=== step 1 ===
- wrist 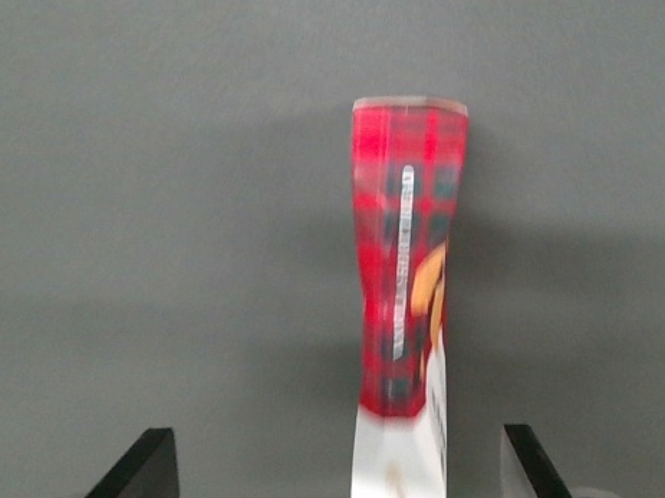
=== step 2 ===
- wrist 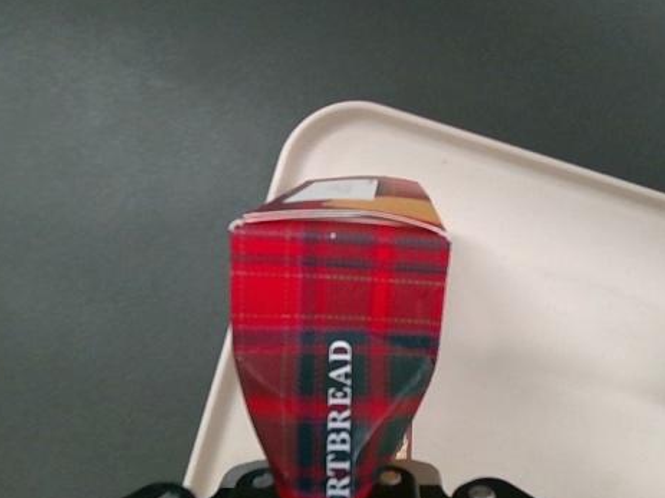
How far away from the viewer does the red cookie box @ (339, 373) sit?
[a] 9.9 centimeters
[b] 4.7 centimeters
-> a
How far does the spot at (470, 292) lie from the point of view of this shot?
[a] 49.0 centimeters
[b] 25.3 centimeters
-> b
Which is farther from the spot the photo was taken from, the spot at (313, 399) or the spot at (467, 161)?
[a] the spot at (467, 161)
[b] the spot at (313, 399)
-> a
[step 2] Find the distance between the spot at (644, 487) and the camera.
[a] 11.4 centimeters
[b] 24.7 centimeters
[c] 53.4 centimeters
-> b
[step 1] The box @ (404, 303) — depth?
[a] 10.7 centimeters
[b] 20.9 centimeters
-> b
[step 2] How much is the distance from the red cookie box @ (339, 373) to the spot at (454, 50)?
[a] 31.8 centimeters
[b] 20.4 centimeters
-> b
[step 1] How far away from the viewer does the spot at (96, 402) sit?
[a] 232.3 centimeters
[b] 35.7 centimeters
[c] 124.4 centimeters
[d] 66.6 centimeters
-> b
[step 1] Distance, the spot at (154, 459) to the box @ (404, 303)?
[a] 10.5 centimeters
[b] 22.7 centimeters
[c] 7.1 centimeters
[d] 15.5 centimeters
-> a
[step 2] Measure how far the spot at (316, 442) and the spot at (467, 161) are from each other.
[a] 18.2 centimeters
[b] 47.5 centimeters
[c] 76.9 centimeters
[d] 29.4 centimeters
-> a
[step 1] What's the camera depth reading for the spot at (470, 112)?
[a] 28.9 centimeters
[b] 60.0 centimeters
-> a
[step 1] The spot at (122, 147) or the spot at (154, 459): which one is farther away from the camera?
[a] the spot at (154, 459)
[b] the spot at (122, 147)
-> b
